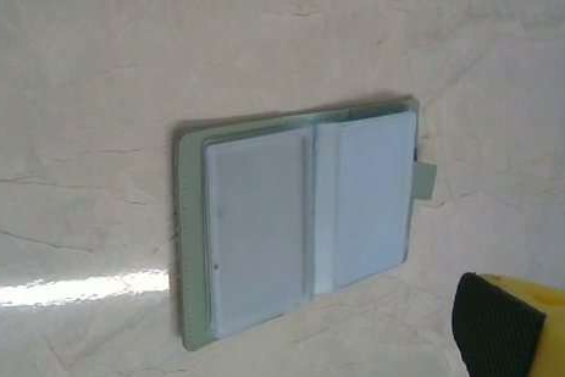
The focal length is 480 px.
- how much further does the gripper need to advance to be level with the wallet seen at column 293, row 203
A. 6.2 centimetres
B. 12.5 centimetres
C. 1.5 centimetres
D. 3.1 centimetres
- B
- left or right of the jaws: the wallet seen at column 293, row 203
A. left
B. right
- B
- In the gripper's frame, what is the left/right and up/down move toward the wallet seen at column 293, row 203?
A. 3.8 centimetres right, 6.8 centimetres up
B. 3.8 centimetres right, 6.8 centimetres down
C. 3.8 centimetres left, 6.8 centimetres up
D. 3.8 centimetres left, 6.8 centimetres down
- B
